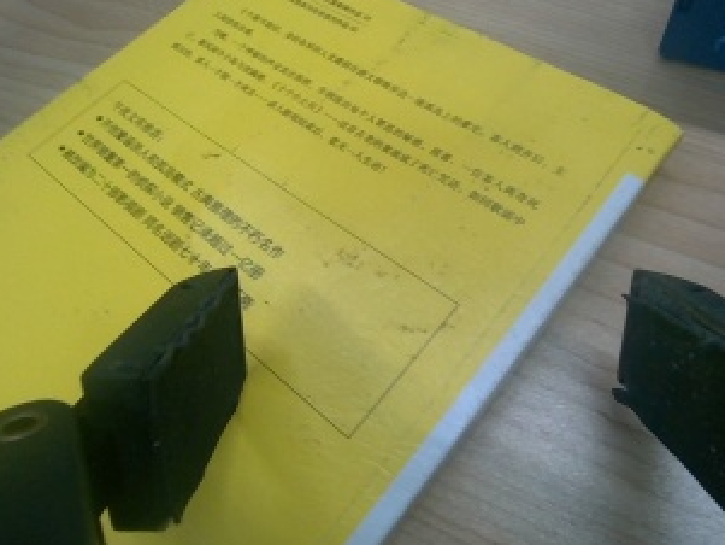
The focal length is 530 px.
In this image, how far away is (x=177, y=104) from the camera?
146 mm

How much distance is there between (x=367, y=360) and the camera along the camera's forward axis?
0.104m

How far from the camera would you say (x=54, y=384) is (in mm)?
98

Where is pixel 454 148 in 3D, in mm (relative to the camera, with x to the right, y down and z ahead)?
(22, -30, 125)

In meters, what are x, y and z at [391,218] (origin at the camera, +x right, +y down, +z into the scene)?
(0.007, -0.012, 0.118)

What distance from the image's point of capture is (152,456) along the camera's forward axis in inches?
2.49

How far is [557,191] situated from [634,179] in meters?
0.018

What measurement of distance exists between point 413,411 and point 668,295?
0.048 meters

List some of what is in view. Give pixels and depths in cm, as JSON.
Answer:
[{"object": "yellow cover", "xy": [242, 198], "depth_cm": 12.8}]

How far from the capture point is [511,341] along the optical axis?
0.329 ft

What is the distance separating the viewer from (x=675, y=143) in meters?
0.120

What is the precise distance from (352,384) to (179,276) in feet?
0.132

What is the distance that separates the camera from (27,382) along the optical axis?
99 millimetres

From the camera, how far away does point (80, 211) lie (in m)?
0.121

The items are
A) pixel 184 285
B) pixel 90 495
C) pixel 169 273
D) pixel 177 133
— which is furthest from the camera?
pixel 177 133

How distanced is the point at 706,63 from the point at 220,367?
6.17 inches

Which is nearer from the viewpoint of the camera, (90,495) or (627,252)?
(90,495)

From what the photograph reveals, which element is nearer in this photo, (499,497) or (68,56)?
(499,497)
